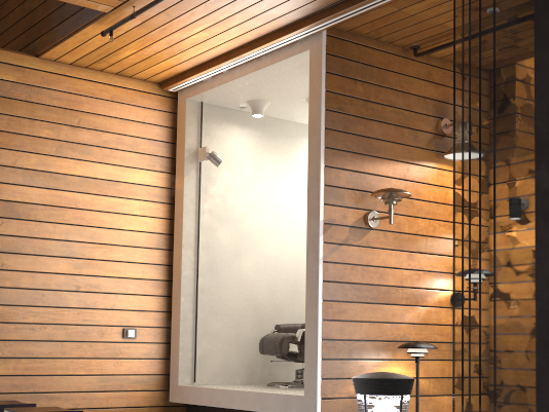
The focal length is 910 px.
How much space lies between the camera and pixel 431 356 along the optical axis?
6.77 metres

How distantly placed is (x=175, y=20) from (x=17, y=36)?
77.1 inches

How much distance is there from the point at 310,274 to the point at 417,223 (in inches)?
41.4

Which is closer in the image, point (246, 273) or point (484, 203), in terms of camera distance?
point (484, 203)

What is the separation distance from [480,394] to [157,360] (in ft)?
14.8

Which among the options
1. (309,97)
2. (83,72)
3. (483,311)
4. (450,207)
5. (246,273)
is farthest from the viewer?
(246,273)

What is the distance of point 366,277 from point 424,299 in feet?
1.95

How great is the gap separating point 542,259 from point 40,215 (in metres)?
4.55

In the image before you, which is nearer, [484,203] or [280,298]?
[484,203]

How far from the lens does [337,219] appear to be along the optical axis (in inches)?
251

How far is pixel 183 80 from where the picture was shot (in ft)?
25.3

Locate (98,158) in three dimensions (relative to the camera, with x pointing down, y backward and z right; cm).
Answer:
(-38, -761, -145)

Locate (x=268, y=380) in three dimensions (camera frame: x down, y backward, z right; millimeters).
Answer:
(1575, -8130, -52)

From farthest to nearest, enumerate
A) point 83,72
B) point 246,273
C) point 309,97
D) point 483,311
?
point 246,273 → point 83,72 → point 309,97 → point 483,311

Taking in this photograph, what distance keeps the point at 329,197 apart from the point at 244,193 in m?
1.97

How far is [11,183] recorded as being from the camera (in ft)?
23.5

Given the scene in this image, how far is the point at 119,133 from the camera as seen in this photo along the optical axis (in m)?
7.76

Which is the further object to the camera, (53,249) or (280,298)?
(280,298)

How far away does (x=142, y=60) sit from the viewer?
24.4ft

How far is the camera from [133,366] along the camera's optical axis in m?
7.56

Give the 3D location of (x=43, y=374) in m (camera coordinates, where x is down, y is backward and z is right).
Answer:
(1.32, -7.11, -1.80)

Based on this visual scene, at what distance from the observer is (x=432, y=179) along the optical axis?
22.9 feet

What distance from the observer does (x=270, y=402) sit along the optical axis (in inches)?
256
